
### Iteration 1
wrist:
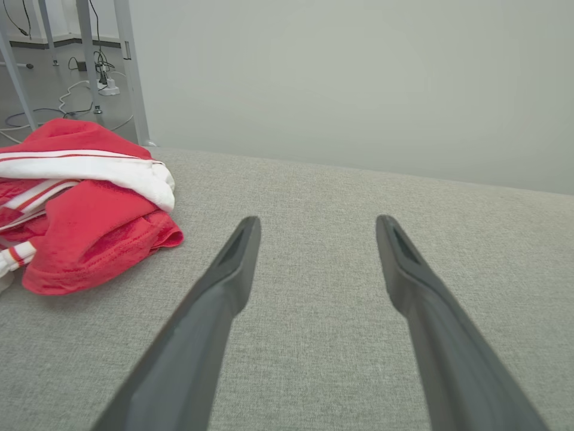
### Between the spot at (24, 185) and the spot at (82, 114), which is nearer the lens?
The spot at (24, 185).

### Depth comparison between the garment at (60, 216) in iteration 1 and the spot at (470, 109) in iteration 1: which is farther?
The spot at (470, 109) in iteration 1.

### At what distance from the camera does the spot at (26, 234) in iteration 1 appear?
Approximately 236mm.


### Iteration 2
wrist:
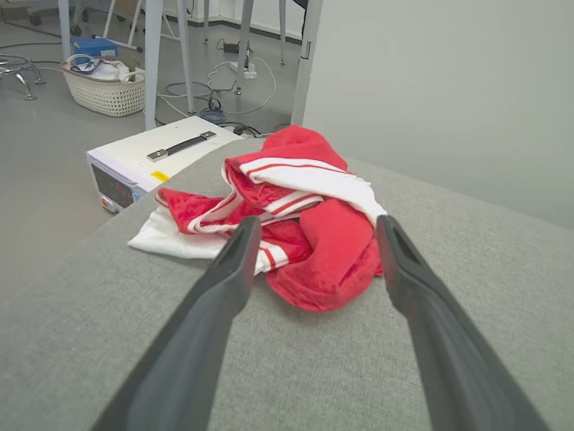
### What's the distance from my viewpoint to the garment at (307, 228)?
Approximately 215mm.

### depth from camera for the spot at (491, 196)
Approximately 603mm.

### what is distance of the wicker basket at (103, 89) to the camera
Approximately 1088mm.


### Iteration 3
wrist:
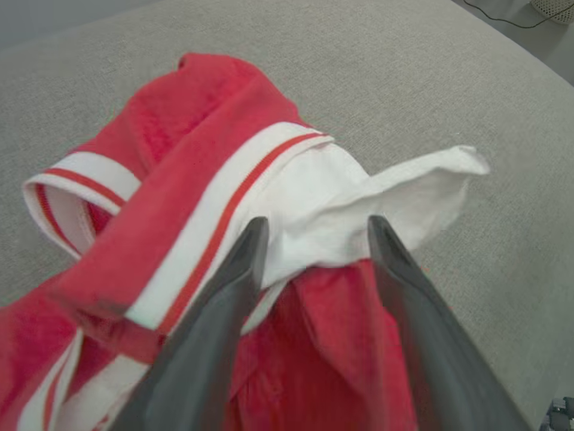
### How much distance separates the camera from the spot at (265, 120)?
Approximately 133mm.

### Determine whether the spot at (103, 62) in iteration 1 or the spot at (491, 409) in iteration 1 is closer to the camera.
The spot at (491, 409) in iteration 1.

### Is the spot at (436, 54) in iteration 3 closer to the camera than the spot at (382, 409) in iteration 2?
Nope.

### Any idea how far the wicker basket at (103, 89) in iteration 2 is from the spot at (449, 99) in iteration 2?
Approximately 1162mm.

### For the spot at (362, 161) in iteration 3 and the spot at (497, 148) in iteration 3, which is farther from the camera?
The spot at (497, 148) in iteration 3.

